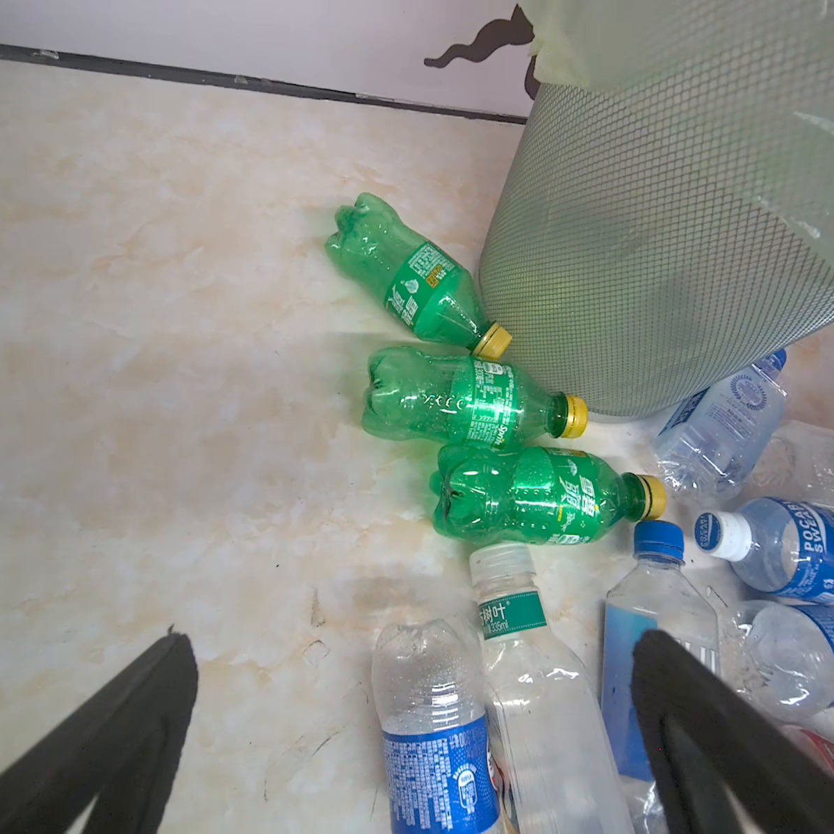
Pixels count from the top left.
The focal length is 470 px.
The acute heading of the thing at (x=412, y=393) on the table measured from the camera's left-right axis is 3 degrees.
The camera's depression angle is 64 degrees.
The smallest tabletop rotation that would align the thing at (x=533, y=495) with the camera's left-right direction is 1 degree.
